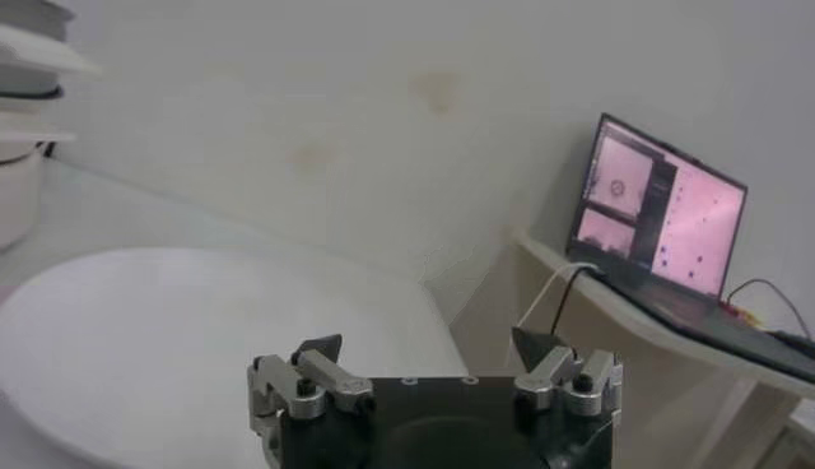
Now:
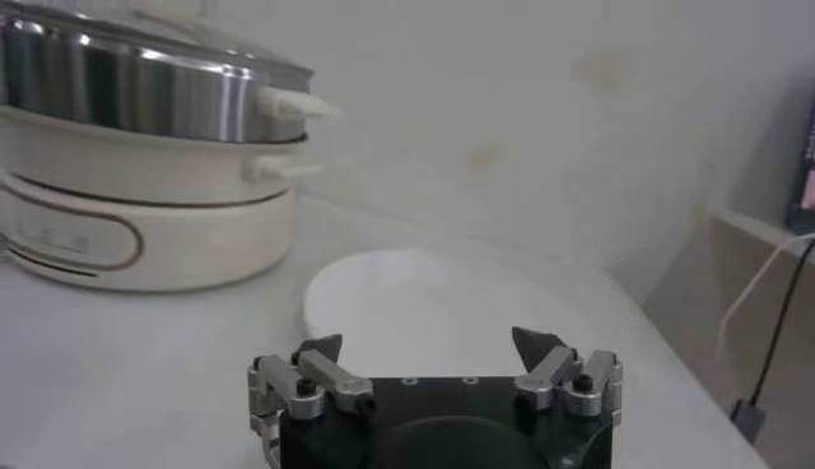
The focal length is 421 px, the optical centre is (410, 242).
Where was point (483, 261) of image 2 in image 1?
[293, 266]
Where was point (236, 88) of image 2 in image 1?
out of view
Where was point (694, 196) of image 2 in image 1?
[501, 221]
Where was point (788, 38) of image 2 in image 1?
[577, 96]
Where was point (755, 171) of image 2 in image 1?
[549, 205]
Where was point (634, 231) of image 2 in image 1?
[449, 248]
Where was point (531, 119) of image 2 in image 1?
[361, 124]
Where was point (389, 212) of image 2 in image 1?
[196, 202]
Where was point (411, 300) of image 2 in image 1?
[185, 305]
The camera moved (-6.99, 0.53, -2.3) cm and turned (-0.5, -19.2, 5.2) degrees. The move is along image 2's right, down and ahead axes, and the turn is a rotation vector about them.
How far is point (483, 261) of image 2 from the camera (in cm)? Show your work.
In image 1: (293, 266)
Lens distortion: small
Corrected for the turn = (293, 266) rotated by (0.5, 19.2, -5.2) degrees = (439, 265)
Shift in x = 439 - 483 = -44 px
Pixels from centre = 439 - 410 = 29 px
Depth = (focal length * move right - pixels from centre * move ahead) / shift = (421 * (-6.99) - 29 * (-2.3)) / (-44) = (-2942.79 - (-66.7)) / (-44) = -2876.09 / (-44) = 65.4 cm
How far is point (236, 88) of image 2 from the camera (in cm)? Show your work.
In image 1: out of view, so can't triangulate
Estimated depth ≈ 34.8 cm
